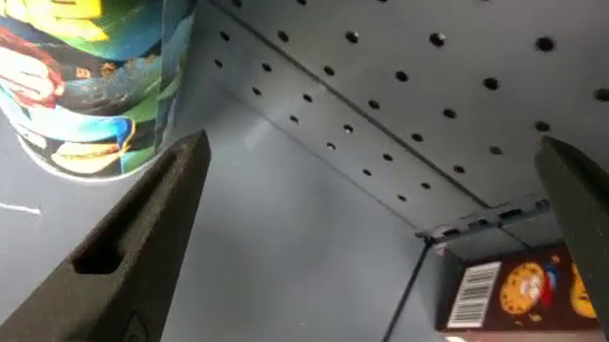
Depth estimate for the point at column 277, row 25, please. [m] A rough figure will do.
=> 0.18 metres
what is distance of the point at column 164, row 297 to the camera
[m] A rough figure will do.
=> 0.10 metres
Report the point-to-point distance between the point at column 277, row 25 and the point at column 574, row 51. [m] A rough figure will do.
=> 0.11 metres
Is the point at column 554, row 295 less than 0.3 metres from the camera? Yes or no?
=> yes
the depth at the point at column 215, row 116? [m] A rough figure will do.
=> 0.23 metres
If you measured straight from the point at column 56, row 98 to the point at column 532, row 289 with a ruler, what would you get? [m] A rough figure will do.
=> 0.20 metres
